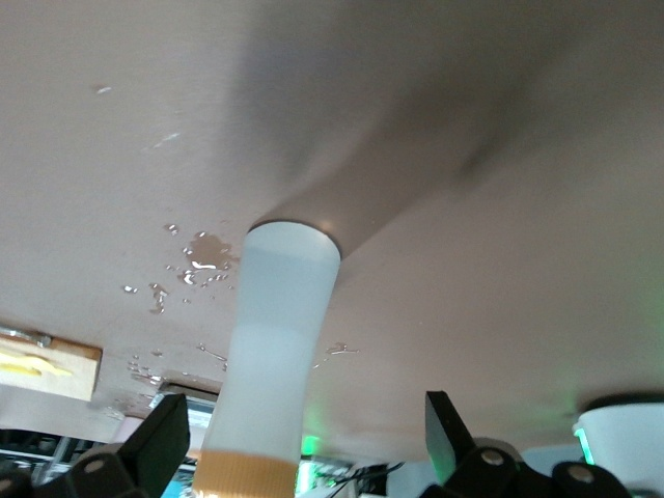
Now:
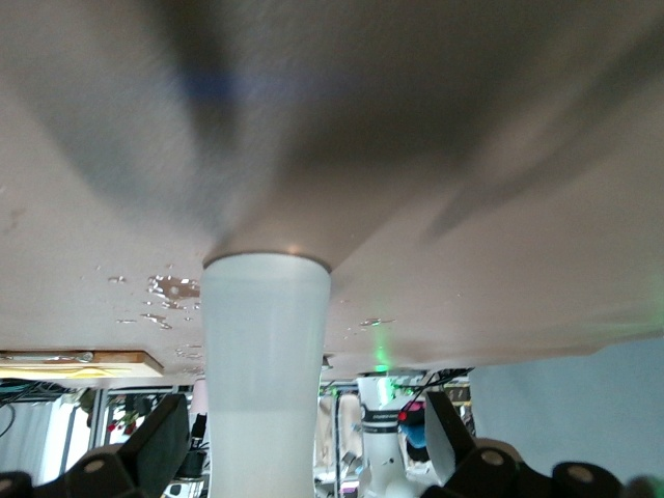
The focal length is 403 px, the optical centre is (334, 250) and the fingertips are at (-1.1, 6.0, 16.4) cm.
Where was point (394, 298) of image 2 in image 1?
[371, 313]
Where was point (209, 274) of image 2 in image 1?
[255, 233]
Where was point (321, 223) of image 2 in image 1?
[358, 203]
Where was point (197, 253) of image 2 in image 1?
[256, 212]
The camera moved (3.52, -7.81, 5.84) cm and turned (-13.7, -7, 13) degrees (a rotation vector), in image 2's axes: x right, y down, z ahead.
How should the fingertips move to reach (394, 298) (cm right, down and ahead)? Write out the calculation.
Same point in image 1: (371, 313)
Lens distortion: small
With the camera's turn undone = (371, 313) rotated by (13.7, 7, -13) degrees = (423, 201)
Disparity in y = 201 − 298 = -97 px
Pixels from centre = 201 − 250 = -49 px
Depth = (focal length × move down − pixels from centre × move ahead) / disparity = (403 × (-7.81) − (-49) × 5.84) / (-97) = (-3147.43 − (-286.16)) / (-97) = -2861.27 / (-97) = 29.5 cm
Right of the camera = (x − centre x) × depth / focal length = (394 − 334) × 29.5 / 403 = 4.4 cm
Down from the camera = (y − centre y) × depth / focal length = (298 − 250) × 29.5 / 403 = 3.5 cm
Offset = (right, down, depth) − fingertips = (4.4, 3.5, 29.5) − (-1.1, 6.0, 16.4) = (5.5, -2.5, 13.1) cm
Is that point where the fingertips would close? no
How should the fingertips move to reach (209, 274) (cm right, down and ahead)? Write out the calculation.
Same point in image 1: (255, 233)
Lens distortion: small
With the camera's turn undone = (255, 233) rotated by (13.7, 7, -13) degrees = (290, 149)
Disparity in y = 149 − 274 = -125 px
Pixels from centre = 149 − 250 = -101 px
Depth = (focal length × move down − pixels from centre × move ahead) / disparity = (403 × (-7.81) − (-101) × 5.84) / (-125) = (-3147.43 − (-589.84)) / (-125) = -2557.59 / (-125) = 20.5 cm
Right of the camera = (x − centre x) × depth / focal length = (209 − 334) × 20.5 / 403 = -6.4 cm
Down from the camera = (y − centre y) × depth / focal length = (274 − 250) × 20.5 / 403 = 1.2 cm
Offset = (right, down, depth) − fingertips = (-6.4, 1.2, 20.5) − (-1.1, 6.0, 16.4) = (-5.3, -4.8, 4.1) cm
Is that point where the fingertips would close? no
